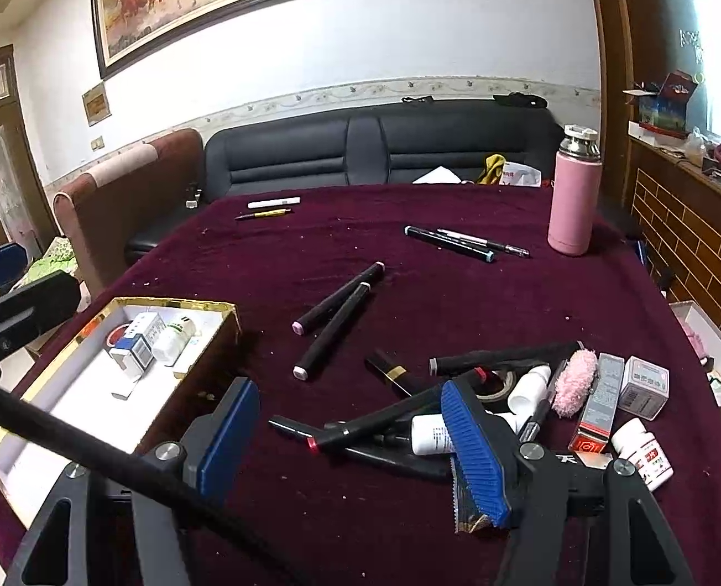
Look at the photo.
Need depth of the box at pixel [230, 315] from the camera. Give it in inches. Around 13.2 in.
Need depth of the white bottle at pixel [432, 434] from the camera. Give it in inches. Around 8.6 in.
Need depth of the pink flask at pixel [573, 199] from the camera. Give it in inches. Around 15.0 in.
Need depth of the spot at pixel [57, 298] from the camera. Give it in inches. Around 3.5 in.
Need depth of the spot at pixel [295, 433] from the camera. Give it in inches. Around 9.8 in.
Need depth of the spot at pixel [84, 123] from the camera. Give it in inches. Around 66.7 in.
